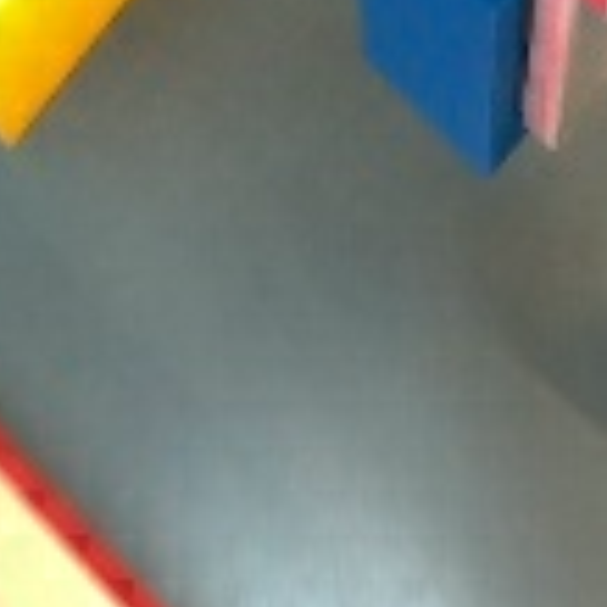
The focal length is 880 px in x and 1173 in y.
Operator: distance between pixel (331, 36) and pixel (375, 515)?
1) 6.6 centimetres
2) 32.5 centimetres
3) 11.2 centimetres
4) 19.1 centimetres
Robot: 3) 11.2 centimetres
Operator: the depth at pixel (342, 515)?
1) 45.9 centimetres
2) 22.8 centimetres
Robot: 2) 22.8 centimetres
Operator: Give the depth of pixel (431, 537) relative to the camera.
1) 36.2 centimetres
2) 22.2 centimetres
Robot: 2) 22.2 centimetres
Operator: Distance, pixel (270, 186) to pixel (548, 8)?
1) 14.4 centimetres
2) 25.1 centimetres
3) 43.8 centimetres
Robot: 1) 14.4 centimetres
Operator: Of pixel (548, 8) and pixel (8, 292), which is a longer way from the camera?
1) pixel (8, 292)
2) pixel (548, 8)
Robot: 1) pixel (8, 292)
